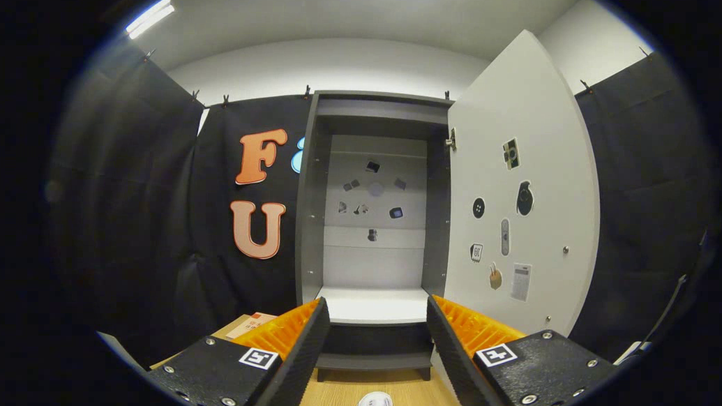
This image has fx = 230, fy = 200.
Camera distance of pixel (x=495, y=216)? 322 millimeters
How far does the camera sit from pixel (x=383, y=345)? 578 millimeters
Is pixel (x=534, y=259) further back in the scene than pixel (x=511, y=107)? no
Camera-to-pixel (x=515, y=178) range? 275 millimeters
Tell me by how much pixel (x=270, y=174) is farther from the camera than pixel (x=461, y=275). 632 millimeters
